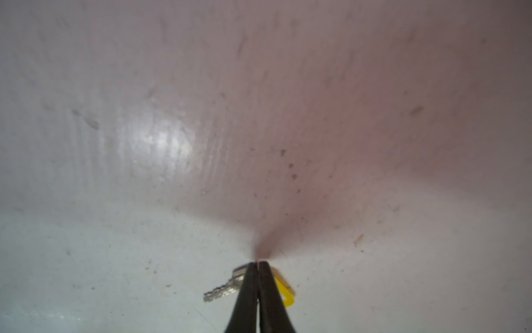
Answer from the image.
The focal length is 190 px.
Which way should you move, and how far in each direction, so you point directly at the silver key at pixel x=222, y=289?
(a) 2.0 cm left; 3.3 cm down (b) 2.0 cm left; 3.3 cm up
=> a
In the direction the gripper is pointing, how far off is the silver key at pixel x=222, y=289?
=> 1.2 cm
